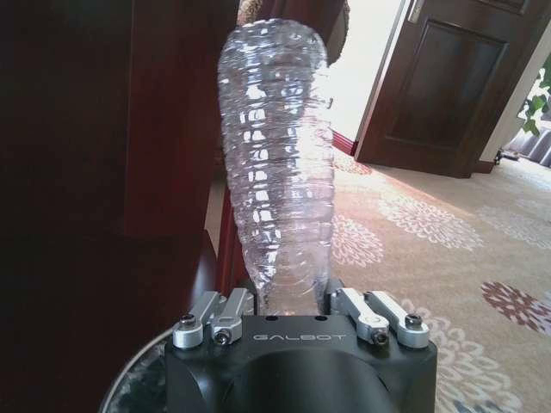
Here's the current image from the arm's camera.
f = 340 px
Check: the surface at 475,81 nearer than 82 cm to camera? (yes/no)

no

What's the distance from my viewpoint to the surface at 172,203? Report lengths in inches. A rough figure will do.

approx. 29 in

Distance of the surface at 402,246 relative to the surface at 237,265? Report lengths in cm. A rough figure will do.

approx. 88 cm

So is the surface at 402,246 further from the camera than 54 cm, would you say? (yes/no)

yes

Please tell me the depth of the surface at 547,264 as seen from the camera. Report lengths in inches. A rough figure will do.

approx. 50 in

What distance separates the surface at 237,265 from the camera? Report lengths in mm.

approx. 413 mm

